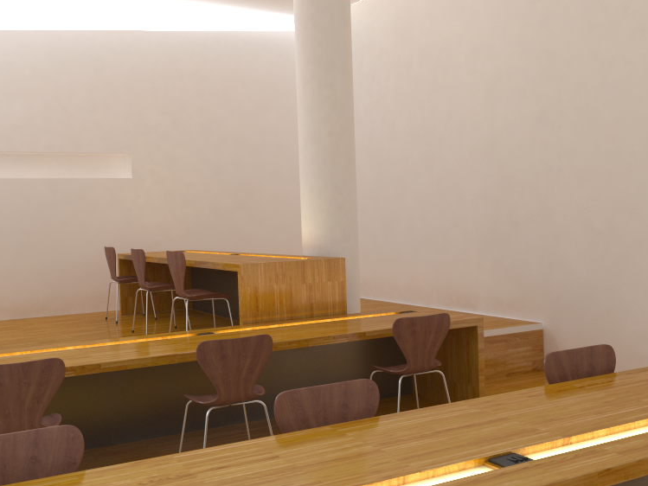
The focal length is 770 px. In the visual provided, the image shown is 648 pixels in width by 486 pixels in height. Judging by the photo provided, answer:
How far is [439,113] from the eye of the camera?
7.07 meters

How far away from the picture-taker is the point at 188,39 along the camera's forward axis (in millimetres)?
8415

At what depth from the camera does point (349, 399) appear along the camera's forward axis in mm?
2561

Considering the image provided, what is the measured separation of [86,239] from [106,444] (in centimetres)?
393

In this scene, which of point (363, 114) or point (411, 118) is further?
point (363, 114)

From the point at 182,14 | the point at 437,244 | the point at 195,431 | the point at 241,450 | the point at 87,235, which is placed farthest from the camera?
the point at 182,14

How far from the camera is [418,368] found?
425cm

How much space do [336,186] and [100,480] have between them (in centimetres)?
388

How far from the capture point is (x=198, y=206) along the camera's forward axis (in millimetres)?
8488

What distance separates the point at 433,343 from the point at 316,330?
2.21 feet

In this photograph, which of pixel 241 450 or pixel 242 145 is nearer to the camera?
pixel 241 450

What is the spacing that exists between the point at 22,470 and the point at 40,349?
213 cm

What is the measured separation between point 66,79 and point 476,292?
15.1 ft

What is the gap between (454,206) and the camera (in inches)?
273

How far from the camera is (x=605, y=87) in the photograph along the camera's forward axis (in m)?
5.38

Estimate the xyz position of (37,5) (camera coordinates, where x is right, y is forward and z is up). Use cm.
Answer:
(-288, 780, 239)

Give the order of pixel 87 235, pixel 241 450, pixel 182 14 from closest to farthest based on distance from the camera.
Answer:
pixel 241 450
pixel 87 235
pixel 182 14

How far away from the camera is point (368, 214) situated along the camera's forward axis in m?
8.24

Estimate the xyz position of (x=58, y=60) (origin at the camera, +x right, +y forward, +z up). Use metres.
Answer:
(-2.67, 7.79, 1.83)

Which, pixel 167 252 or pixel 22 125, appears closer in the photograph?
pixel 167 252

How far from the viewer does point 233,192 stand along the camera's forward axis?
8679 millimetres

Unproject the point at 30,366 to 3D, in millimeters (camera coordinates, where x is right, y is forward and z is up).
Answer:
(-1218, 3214, -513)

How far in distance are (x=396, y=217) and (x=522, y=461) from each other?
5.87 m
